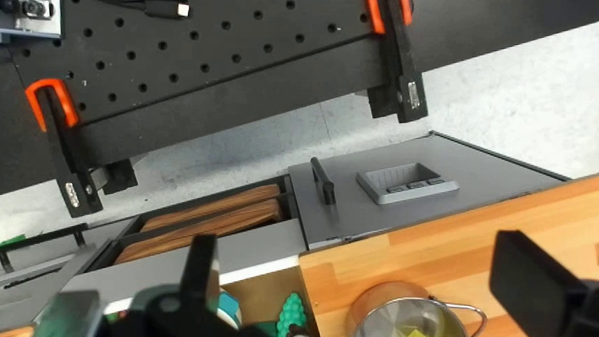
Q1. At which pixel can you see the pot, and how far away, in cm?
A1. (374, 335), 56.6 centimeters

